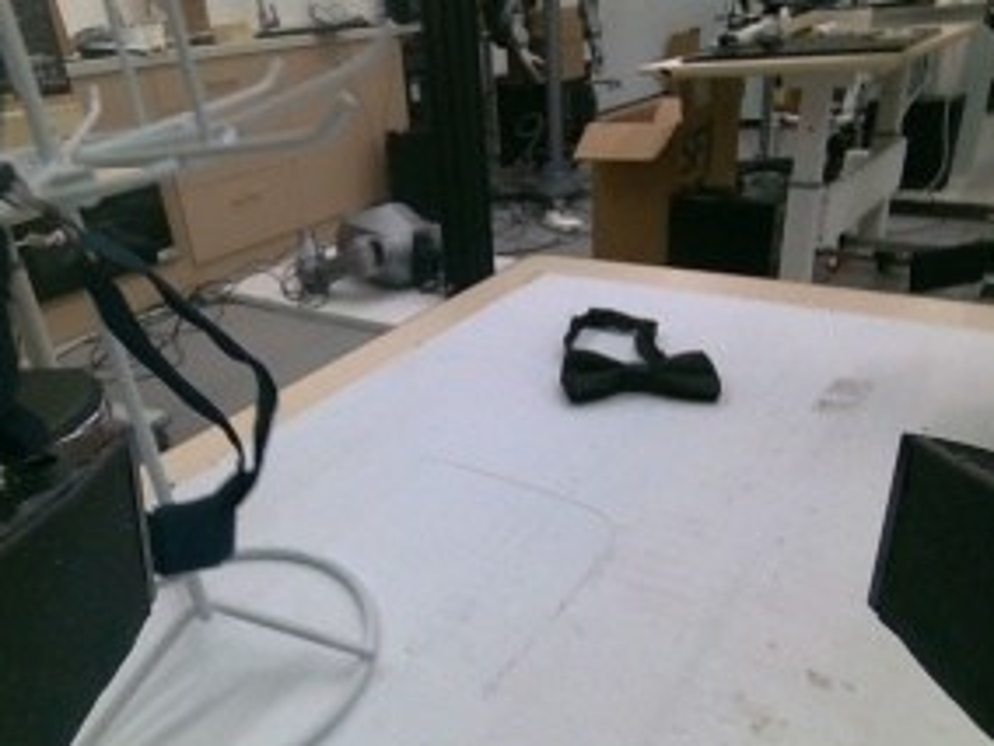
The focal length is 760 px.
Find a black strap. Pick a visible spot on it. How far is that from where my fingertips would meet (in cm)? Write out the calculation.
Where the fingertips would meet: at (498, 470), depth: about 11.4 cm
Black strap: at (677, 376), depth: about 48.1 cm
Ahead = object depth - fingertip depth = 48.1 - 11.4 = 36.7 cm
Right of the fingertips: about 14.4 cm
Down from the fingertips: about -3.5 cm
Total distance = sqrt(ahead^2 + right^2 + down^2) = sqrt(36.7^2 + 14.4^2 + (-3.5)^2) = 39.6 cm
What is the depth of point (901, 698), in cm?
27.1
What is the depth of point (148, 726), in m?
0.29
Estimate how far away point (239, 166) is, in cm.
284.9
